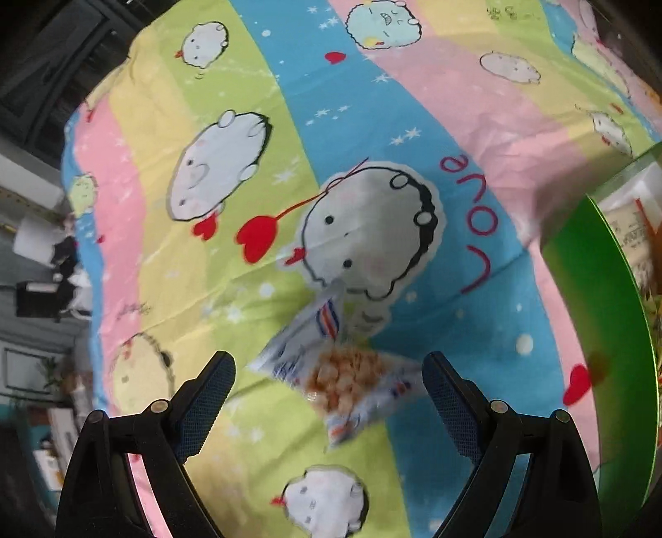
the point at <157, 393> distance to camera (cm): 20.2
cartoon bedsheet pixel: <265, 174>
distance from the point at <497, 260> to the point at <398, 375> (cm): 9.4
